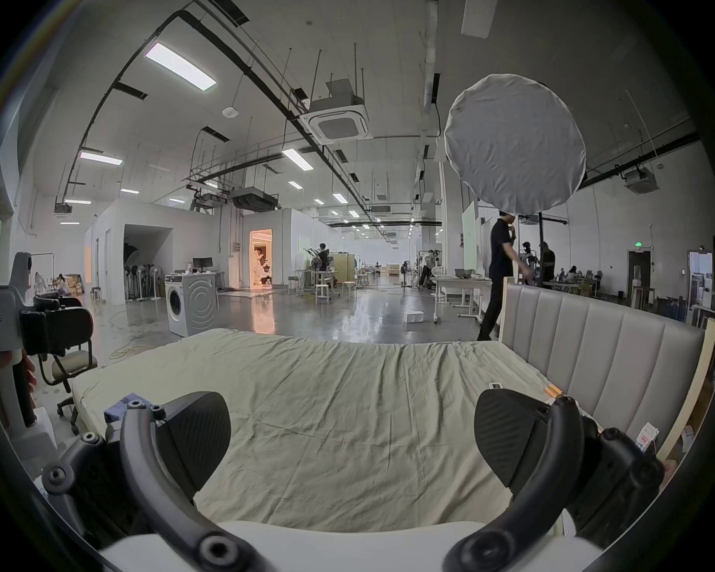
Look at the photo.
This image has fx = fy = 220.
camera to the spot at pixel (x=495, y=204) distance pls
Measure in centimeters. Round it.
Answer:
around 115 centimeters
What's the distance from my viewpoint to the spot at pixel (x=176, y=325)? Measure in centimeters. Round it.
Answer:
around 228 centimeters
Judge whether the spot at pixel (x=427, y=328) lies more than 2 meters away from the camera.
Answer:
yes
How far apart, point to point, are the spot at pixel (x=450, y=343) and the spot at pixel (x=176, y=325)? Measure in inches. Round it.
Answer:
around 126 inches
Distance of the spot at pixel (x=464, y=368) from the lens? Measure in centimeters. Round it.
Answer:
around 84 centimeters
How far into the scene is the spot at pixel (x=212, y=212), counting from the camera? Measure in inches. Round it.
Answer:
around 279 inches
